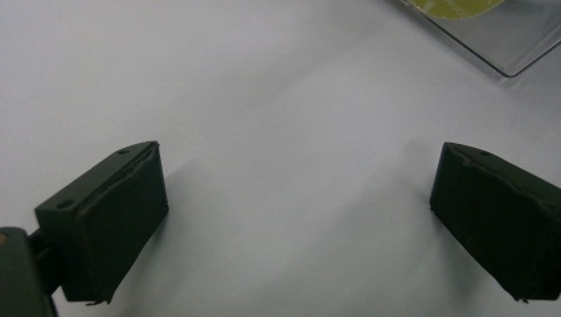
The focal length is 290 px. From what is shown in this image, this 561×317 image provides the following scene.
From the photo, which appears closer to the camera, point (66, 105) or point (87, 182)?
point (87, 182)

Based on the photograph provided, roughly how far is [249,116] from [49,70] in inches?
3.52

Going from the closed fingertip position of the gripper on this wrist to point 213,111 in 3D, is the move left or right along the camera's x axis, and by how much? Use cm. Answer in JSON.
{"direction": "left", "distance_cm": 3.7}

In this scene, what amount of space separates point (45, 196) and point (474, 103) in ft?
0.540

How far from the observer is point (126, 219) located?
0.065 metres

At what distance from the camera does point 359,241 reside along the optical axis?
0.305ft

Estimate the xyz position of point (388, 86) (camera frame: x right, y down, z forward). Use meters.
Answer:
(0.045, -0.030, 0.118)

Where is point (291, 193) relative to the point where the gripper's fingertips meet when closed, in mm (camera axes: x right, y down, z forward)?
(-6, 6, -13)

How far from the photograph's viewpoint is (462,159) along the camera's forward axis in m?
0.067

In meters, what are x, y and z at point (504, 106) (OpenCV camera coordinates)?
(0.091, -0.021, 0.114)

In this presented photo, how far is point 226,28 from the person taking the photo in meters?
0.131

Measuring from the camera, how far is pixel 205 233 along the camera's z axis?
0.309 feet

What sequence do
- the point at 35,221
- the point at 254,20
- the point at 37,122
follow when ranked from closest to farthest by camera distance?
the point at 35,221
the point at 37,122
the point at 254,20

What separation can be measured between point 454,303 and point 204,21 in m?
0.146

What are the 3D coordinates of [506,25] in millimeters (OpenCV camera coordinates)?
(105, -61, 131)

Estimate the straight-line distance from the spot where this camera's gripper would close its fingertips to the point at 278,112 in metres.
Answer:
0.027

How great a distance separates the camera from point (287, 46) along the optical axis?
12.7 centimetres

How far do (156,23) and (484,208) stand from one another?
14.4cm

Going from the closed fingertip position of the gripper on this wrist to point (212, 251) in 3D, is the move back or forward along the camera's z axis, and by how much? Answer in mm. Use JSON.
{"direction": "back", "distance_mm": 21}

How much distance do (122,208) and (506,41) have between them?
16.4cm

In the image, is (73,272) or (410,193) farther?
(410,193)

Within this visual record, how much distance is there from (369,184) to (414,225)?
0.020 m

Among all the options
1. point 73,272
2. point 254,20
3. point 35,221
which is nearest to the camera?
point 73,272

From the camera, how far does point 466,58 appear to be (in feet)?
0.408

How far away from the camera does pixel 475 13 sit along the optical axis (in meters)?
0.111

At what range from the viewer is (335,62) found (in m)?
0.123
